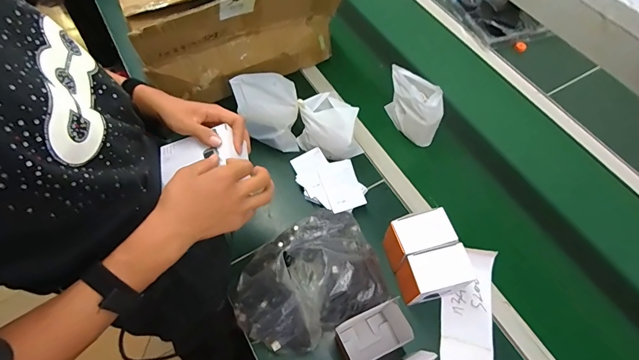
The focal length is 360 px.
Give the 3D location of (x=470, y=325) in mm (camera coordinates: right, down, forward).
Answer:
(270, 260, 647)

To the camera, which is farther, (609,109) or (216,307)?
(609,109)

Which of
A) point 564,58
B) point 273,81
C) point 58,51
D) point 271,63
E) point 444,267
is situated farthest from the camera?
point 564,58

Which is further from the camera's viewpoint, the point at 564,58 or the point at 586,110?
the point at 586,110

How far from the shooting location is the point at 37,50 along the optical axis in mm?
351

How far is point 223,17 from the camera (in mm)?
683

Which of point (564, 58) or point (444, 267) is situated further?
point (564, 58)

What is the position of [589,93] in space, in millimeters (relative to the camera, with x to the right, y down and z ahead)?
(770, -247, 1034)

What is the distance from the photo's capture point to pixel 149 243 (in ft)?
1.272

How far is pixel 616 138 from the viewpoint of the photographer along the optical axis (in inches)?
40.27

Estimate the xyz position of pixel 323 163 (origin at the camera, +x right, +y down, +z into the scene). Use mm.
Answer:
(9, -34, 772)

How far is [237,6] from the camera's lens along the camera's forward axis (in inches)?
26.40

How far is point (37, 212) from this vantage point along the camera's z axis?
0.331m

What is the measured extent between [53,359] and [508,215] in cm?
99.7

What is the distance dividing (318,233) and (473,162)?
22.92 inches

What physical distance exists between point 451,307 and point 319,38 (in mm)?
668

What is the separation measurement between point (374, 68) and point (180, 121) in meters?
0.669

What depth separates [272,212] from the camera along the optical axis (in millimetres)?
781

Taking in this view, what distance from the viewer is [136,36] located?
61.4 centimetres

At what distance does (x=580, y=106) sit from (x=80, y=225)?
4.114 feet

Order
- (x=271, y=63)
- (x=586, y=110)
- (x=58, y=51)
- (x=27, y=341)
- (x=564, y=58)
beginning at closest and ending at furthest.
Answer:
(x=27, y=341) → (x=58, y=51) → (x=271, y=63) → (x=564, y=58) → (x=586, y=110)

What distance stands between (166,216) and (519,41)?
1031 millimetres

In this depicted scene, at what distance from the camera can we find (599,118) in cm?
104.0
